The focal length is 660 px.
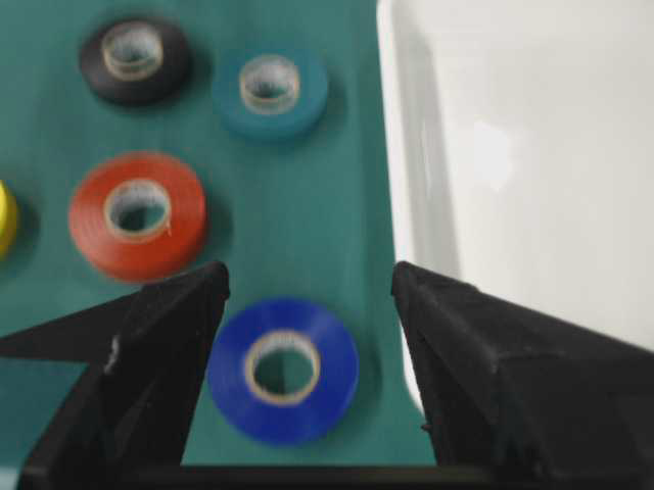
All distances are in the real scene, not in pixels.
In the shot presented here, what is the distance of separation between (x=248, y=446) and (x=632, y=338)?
207 millimetres

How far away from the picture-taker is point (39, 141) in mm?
406

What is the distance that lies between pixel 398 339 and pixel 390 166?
0.09 metres

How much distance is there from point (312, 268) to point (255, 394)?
0.268 feet

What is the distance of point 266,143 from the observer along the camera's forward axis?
0.41 metres

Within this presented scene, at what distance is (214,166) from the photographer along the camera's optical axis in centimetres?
39.8

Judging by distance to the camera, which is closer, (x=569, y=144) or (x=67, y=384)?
(x=67, y=384)

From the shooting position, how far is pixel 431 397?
0.12 metres

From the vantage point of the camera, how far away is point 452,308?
0.370 feet

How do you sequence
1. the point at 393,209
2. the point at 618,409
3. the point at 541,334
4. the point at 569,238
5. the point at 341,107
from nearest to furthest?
the point at 618,409, the point at 541,334, the point at 393,209, the point at 569,238, the point at 341,107

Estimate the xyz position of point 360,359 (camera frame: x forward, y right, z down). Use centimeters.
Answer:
(34.7, 2.0, 5.5)

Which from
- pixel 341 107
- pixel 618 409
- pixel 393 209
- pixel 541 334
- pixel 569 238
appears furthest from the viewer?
pixel 341 107

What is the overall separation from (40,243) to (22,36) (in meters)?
0.16

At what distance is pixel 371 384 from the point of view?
34.1cm

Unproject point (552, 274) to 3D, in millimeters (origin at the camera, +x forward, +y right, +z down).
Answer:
(366, 127, 11)

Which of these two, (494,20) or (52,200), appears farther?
(494,20)

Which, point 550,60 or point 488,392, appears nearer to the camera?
point 488,392

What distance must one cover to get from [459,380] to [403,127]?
27.0 cm

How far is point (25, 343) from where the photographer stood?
9.3 centimetres

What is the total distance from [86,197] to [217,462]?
16.1 cm

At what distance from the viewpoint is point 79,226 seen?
0.36 m

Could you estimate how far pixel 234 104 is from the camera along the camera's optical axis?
40.5cm

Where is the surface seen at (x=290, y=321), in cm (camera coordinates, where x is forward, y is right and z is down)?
(33.6, -1.6, 3.4)
